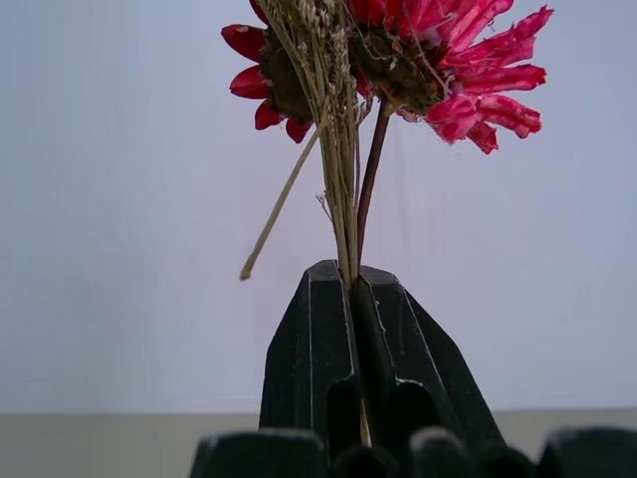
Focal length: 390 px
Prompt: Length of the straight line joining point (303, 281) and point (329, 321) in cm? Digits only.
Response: 1.4

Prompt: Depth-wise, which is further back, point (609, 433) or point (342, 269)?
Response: point (342, 269)

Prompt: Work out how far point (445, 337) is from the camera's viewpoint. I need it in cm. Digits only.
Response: 6.9

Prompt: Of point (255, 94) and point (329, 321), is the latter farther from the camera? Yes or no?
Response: No

